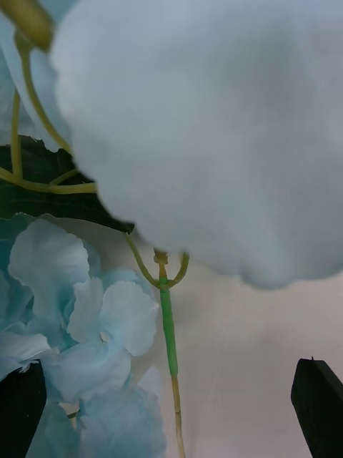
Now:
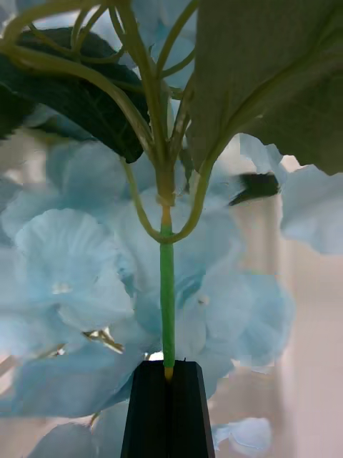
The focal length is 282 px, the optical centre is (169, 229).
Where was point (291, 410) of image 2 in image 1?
out of view
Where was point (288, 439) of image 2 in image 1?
out of view
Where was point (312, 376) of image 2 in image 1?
out of view
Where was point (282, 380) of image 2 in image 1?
out of view
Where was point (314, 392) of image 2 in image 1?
out of view
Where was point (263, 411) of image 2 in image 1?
out of view
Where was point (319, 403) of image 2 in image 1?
out of view
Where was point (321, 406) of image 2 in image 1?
out of view
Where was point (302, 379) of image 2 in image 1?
out of view
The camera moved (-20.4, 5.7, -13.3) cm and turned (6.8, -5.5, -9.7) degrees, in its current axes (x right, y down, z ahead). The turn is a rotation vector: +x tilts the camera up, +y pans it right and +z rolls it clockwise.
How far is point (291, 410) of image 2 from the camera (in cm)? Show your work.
Same point in image 1: out of view, so can't triangulate
Depth by eye ≈ 30.7 cm
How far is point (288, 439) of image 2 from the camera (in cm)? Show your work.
Same point in image 1: out of view, so can't triangulate
Depth by eye ≈ 31.0 cm
